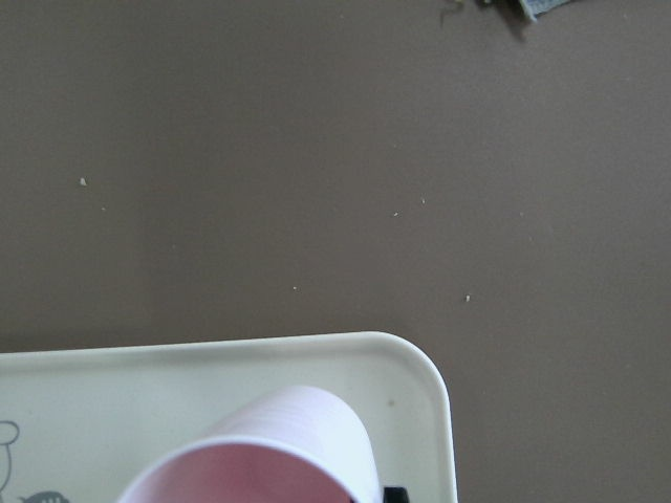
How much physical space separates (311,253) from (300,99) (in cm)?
8.1

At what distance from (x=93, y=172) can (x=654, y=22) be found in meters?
0.296

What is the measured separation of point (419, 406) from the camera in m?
0.229

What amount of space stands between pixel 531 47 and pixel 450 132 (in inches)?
2.30

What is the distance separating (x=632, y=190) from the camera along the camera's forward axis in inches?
9.06

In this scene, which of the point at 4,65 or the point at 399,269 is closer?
the point at 399,269

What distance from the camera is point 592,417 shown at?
0.730 feet

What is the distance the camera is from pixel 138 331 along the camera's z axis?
25.0 cm

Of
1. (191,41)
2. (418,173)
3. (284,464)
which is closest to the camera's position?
(284,464)

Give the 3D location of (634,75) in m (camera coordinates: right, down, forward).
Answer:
(0.145, -0.085, 0.235)

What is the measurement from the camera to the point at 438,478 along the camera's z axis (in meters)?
0.226

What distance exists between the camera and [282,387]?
0.237m

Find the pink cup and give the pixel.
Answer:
[262, 452]

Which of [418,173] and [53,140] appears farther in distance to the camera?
[53,140]

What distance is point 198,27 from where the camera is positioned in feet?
0.861

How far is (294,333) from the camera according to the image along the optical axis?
24.1 centimetres

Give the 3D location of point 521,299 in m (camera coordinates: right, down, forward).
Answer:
(0.088, 0.023, 0.231)

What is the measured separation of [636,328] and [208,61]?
0.252 m
